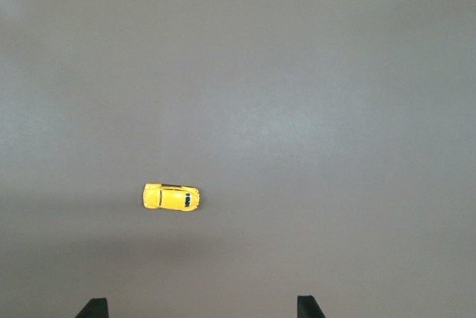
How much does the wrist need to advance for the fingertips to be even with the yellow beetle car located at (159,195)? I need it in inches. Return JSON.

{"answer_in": 16.8}

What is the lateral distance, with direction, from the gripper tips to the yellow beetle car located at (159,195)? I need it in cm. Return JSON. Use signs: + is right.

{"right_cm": -10.5}

